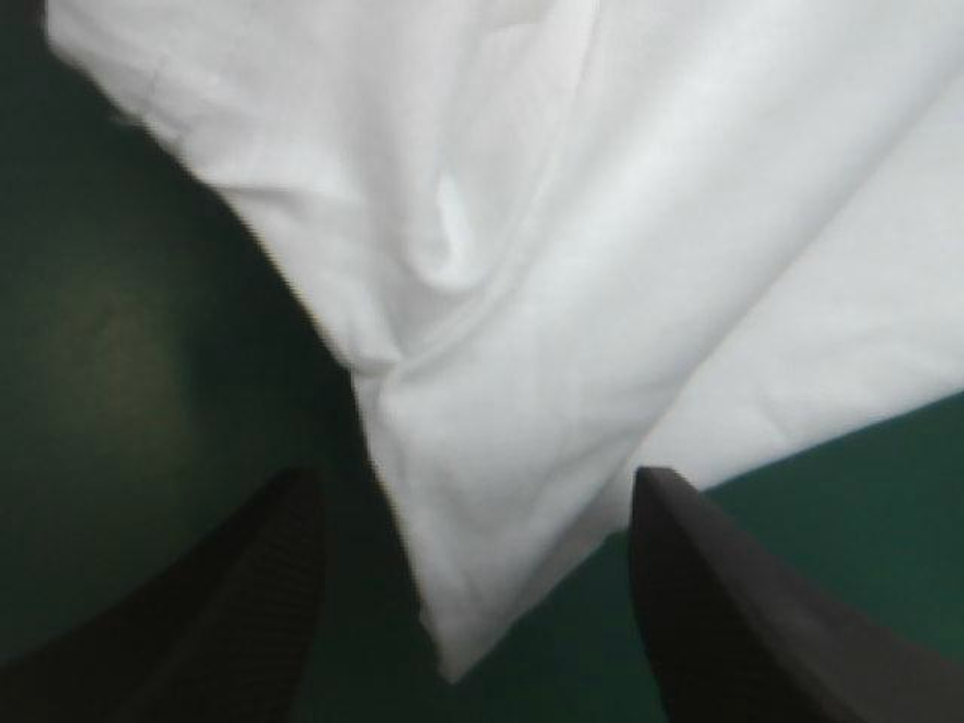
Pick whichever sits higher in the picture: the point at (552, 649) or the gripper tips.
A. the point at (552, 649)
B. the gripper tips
B
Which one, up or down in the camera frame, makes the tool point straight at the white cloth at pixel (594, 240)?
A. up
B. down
A
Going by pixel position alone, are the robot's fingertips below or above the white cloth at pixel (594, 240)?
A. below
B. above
A
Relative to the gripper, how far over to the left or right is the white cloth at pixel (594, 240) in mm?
15 mm to the right
